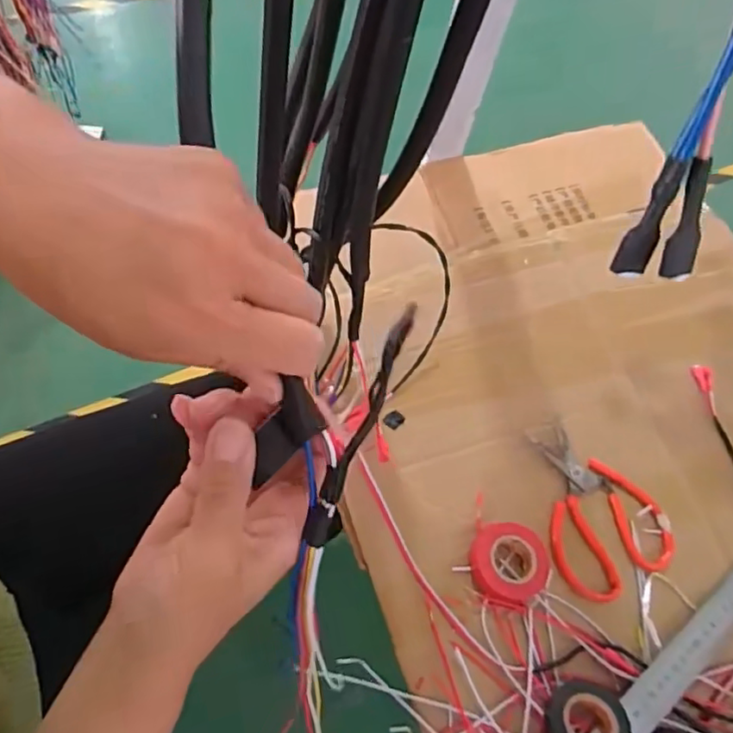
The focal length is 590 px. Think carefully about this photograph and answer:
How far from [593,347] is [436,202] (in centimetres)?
22.8

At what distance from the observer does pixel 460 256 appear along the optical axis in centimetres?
62.3

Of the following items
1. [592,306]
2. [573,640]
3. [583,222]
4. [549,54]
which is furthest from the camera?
[549,54]

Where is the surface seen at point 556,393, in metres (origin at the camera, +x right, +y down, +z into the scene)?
(0.175, 0.025, 0.559)

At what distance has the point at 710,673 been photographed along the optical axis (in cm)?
47.5

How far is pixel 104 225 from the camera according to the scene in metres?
0.185

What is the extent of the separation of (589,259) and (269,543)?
50.7cm

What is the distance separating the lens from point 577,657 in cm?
46.8

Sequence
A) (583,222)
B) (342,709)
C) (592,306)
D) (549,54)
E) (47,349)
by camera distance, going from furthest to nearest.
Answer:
(549,54)
(47,349)
(342,709)
(583,222)
(592,306)

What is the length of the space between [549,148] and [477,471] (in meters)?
0.401

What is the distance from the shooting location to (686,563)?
51.0 cm

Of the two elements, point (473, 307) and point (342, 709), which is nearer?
point (473, 307)

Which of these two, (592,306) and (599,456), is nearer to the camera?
(599,456)

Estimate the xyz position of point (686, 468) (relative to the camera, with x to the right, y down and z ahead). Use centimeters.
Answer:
(28.4, 9.0, 54.4)

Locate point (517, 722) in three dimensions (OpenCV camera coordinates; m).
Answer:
(0.110, 0.260, 0.441)

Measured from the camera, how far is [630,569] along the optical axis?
506mm

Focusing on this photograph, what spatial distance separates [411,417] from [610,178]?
1.240 ft

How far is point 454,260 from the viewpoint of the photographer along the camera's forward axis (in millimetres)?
618

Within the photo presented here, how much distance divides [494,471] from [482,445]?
0.082 feet

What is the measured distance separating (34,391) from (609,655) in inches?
43.48

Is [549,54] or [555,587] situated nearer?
[555,587]

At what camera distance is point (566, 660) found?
0.465m

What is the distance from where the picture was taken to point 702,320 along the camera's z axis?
61.2 centimetres
